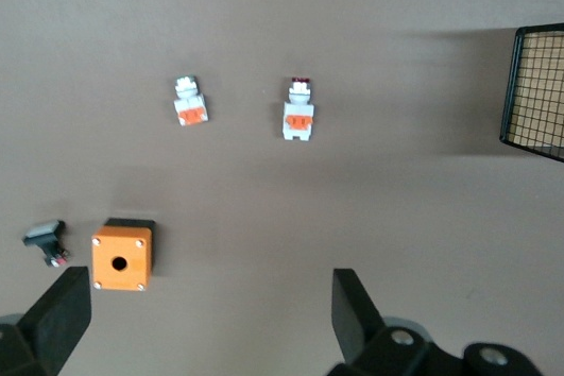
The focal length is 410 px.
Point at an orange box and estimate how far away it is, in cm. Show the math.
Position in the image: (123, 243)
Opposite edges: (121, 289), (124, 218)
Size in the image = sqrt((124 - 121)**2 + (289 - 218)**2) = 71 px
Physical size ~ 9.8 cm
Distance from the camera = focal length * physical size / size in the image = 410 * 9.8 / 71 = 56.6 cm
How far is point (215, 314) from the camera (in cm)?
63.6
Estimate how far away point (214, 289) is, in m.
0.627
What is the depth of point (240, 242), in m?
0.611
